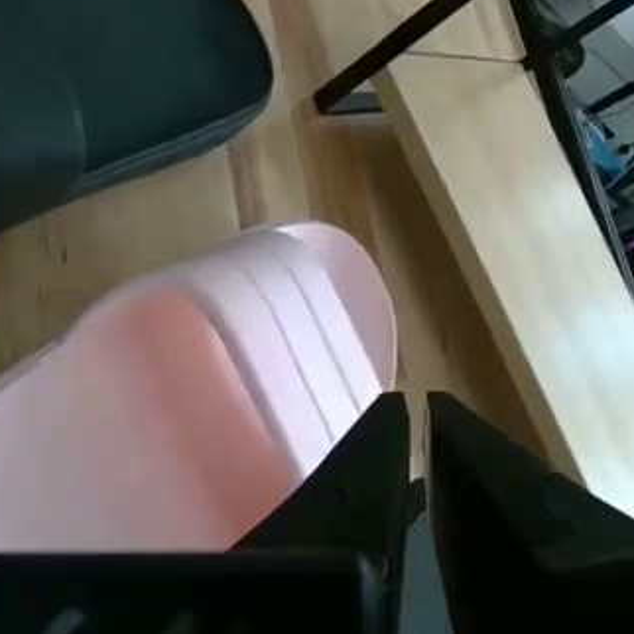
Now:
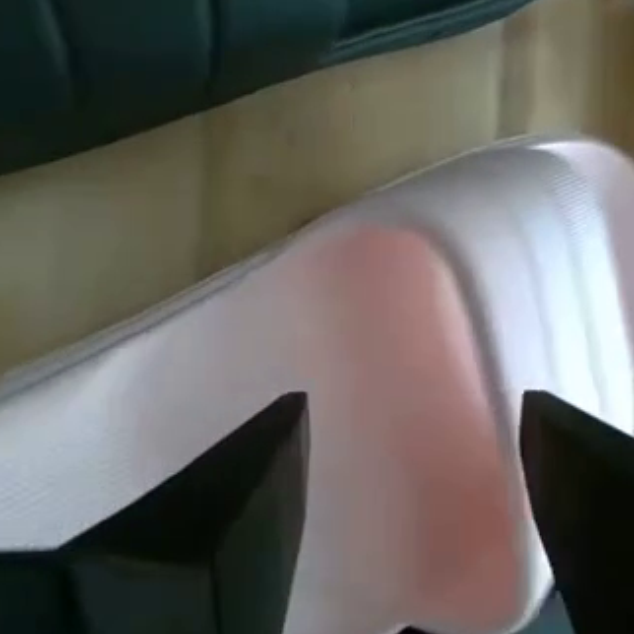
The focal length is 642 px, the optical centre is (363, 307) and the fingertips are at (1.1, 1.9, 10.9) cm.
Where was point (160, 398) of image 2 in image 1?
out of view
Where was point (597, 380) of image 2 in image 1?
[354, 401]
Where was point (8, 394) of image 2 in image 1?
out of view
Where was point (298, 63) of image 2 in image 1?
[55, 195]
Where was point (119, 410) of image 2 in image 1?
out of view
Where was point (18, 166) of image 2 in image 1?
out of view
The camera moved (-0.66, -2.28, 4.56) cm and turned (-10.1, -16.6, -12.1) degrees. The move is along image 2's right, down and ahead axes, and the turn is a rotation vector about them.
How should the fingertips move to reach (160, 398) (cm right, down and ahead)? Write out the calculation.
In image 1: out of view, so can't triangulate
Estimated depth ~ 12.1 cm
Right of the camera = (x - centre x) * depth / focal length = (160 - 363) * 12.1 / 642 = -3.8 cm
Down from the camera = (y - centre y) * depth / focal length = (398 - 307) * 12.1 / 642 = 1.7 cm
Offset = (right, down, depth) - fingertips = (-3.8, 1.7, 12.1) - (1.1, 1.9, 10.9) = (-4.9, -0.2, 1.2) cm
Between the fingers? maybe
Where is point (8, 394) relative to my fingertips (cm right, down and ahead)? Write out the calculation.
In image 1: out of view, so can't triangulate
Estimated depth ~ 10.7 cm
Right of the camera = (x - centre x) * depth / focal length = (8 - 363) * 10.7 / 642 = -5.9 cm
Down from the camera = (y - centre y) * depth / focal length = (394 - 307) * 10.7 / 642 = 1.4 cm
Offset = (right, down, depth) - fingertips = (-5.9, 1.4, 10.7) - (1.1, 1.9, 10.9) = (-7.0, -0.5, -0.2) cm
Between the fingers? no
